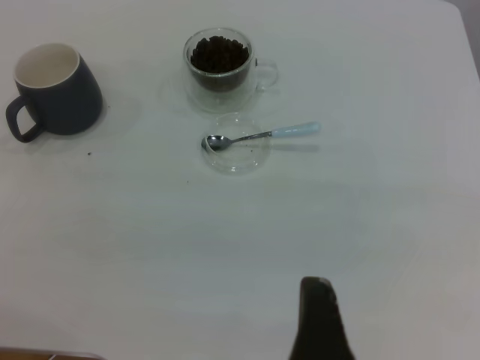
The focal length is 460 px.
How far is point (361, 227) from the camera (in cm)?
51.1
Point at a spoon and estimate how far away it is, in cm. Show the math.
Position in the image: (219, 142)
Endpoints: (201, 144), (318, 129)
Apparent span = sqrt((318 - 201)^2 + (144 - 129)^2) = 118 px
True span: about 15.0 cm
Distance from the camera = focal length * true span / apparent span = 460 * 15.0 / 118 = 58.5 cm
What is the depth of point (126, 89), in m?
0.630
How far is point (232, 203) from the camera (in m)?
0.532
